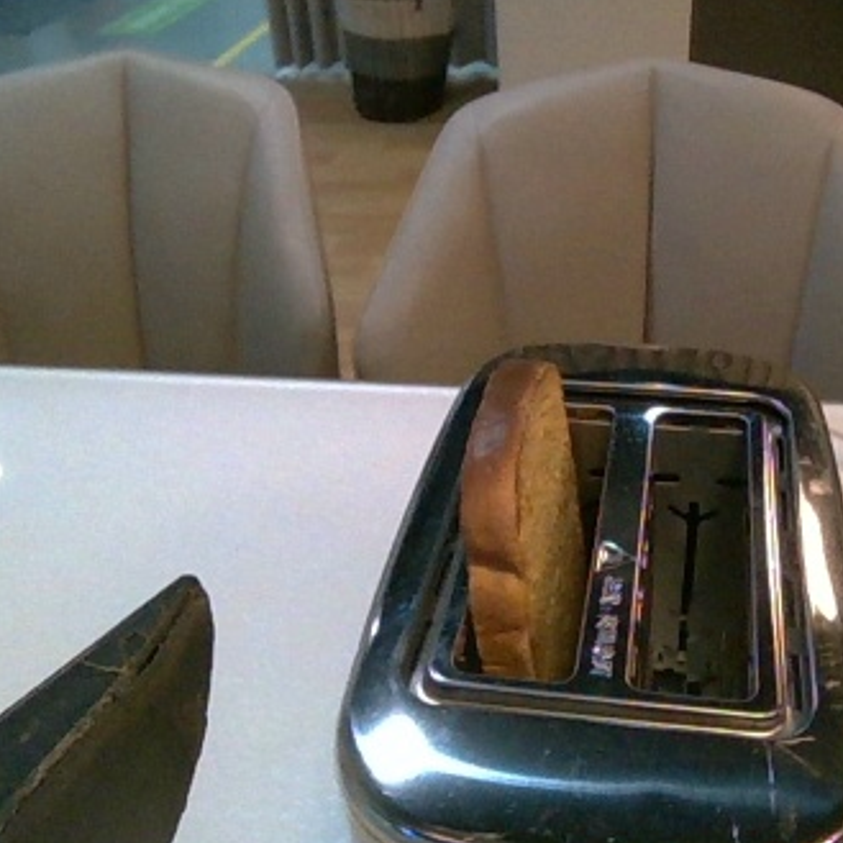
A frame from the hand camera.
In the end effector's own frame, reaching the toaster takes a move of 1.4 cm to the right, 15.3 cm down and 9.1 cm forward.
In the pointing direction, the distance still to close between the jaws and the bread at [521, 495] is 18.8 cm.
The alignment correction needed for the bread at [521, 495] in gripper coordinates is 1.7 cm to the left and 12.1 cm down.
